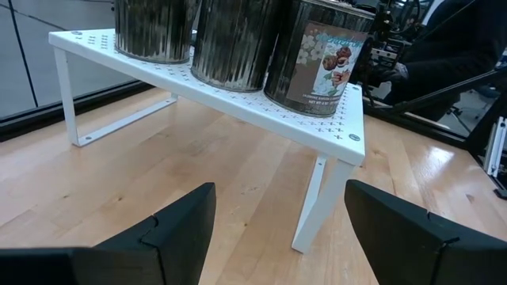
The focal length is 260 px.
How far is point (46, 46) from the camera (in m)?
2.58
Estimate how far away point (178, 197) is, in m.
0.29
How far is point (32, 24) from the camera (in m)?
3.01
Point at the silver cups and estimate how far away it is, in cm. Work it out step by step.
Position in the image: (230, 39)
Endpoints: (197, 35), (272, 48)
Size in pixels = √((272 − 197)² + (48 − 35)²) = 76 px
Physical size ≈ 6.7 cm
Distance = focal length × physical size ÷ size in pixels = 260 × 6.7 ÷ 76 = 22.9 cm
